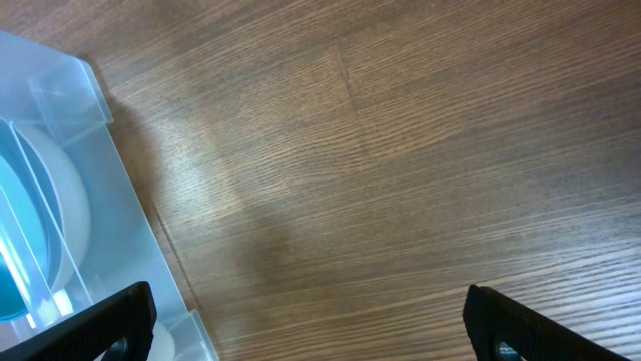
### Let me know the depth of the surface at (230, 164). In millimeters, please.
~296 millimeters

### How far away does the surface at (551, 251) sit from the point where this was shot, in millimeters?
~248 millimeters

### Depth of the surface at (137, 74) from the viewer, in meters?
~0.304 meters

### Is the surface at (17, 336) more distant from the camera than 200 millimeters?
yes

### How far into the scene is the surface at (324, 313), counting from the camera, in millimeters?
~296 millimeters

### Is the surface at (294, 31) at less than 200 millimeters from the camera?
no

